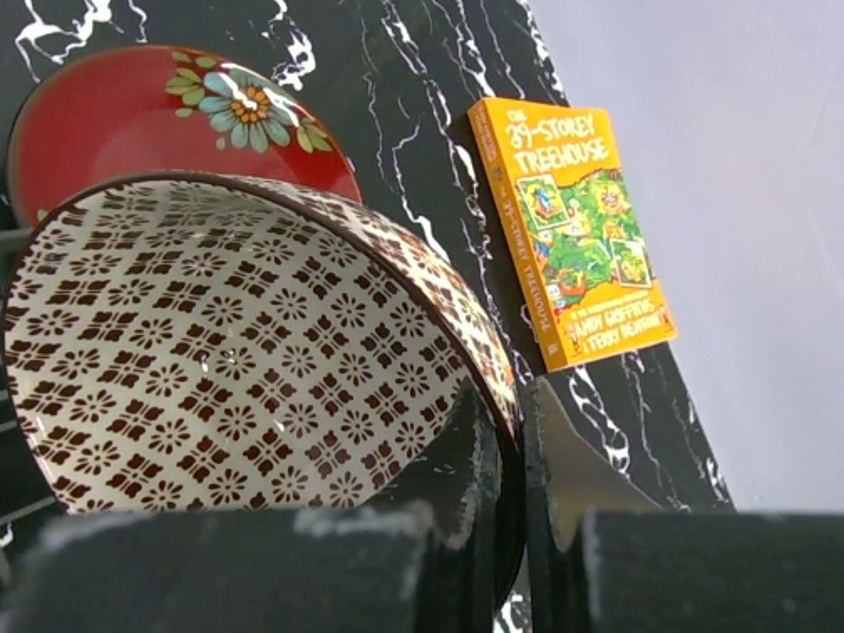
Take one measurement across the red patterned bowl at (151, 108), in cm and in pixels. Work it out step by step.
Real size ≈ 14.0 cm
Edges: (10, 141), (315, 118)
Size in pixels = √((315 − 10)² + (141 − 118)²) = 306 px
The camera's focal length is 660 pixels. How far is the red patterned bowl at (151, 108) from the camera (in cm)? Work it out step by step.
Depth = focal length × real size / size in pixels = 660 × 14.0 / 306 = 30.2 cm
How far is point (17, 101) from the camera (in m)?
0.28
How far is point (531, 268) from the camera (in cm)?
44.5
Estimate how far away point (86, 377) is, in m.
0.17
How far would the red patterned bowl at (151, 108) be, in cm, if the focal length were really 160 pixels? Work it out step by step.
Depth = focal length × real size / size in pixels = 160 × 14.0 / 306 = 7.3 cm
